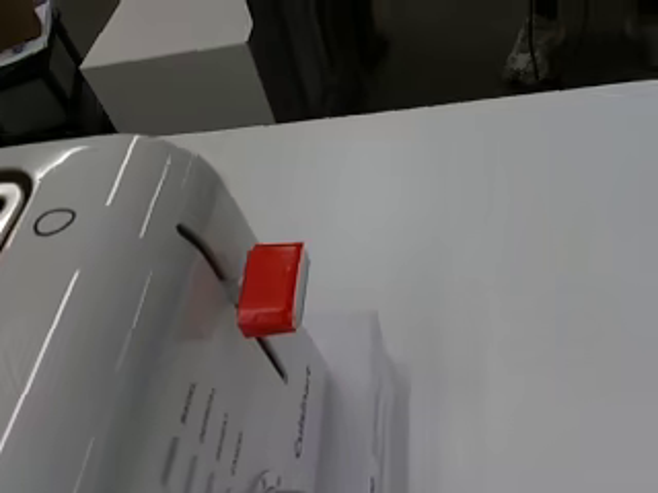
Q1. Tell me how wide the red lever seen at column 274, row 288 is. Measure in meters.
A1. It measures about 0.022 meters.

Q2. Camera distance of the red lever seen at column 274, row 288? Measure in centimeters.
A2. Its depth is about 21.8 centimeters.

